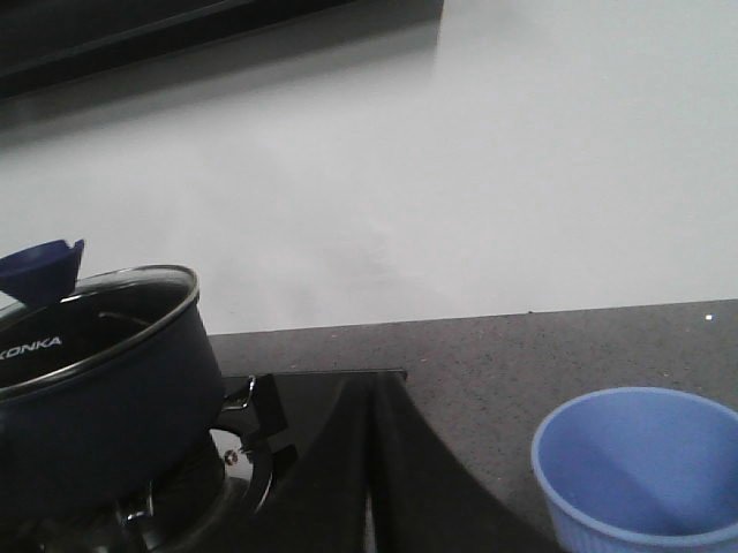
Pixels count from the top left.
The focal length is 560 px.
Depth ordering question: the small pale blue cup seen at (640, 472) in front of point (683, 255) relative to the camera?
Yes.
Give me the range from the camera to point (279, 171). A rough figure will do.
Maybe 57cm.
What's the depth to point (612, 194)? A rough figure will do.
Approximately 51cm.
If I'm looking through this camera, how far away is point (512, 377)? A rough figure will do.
Looks like 47cm.
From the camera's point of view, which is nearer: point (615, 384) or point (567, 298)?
Point (615, 384).
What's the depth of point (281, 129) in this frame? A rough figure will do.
I'd say 55cm.
